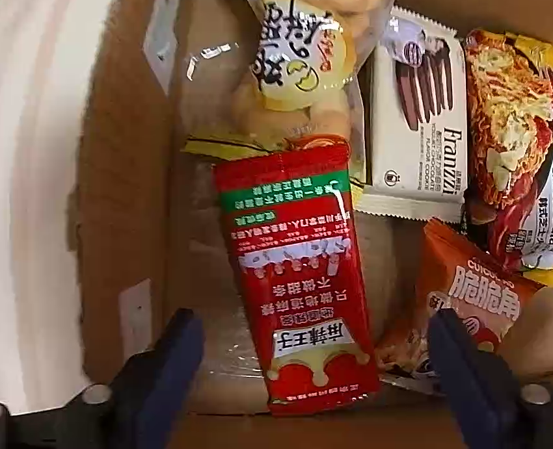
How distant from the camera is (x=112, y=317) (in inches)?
4.64

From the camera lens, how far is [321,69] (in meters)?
0.153

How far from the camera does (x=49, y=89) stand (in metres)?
0.190

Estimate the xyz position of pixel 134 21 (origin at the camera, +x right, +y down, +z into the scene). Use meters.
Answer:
(-0.048, -0.065, 0.112)

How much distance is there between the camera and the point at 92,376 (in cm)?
9.6

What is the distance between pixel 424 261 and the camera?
187mm

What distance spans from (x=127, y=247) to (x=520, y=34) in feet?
0.827

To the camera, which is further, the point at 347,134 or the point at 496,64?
the point at 496,64

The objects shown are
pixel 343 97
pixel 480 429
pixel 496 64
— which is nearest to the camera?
pixel 480 429

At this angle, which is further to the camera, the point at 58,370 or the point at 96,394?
the point at 58,370

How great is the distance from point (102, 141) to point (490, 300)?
0.183 metres

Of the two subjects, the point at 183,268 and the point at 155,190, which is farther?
the point at 183,268

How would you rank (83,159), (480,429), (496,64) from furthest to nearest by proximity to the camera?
(496,64), (83,159), (480,429)

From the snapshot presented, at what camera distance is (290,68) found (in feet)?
0.499

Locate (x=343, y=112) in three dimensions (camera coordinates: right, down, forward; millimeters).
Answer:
(28, -48, 165)

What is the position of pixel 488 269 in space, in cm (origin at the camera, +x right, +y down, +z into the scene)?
(10.8, 2.4, 18.4)

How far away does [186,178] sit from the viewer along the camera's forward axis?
19.8 cm

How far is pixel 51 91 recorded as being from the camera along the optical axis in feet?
0.624

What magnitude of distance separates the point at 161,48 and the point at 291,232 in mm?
97

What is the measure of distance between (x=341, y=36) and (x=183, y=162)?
3.90 inches

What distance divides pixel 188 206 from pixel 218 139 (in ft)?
0.128

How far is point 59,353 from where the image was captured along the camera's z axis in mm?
186

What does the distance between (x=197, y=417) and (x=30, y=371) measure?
0.327ft
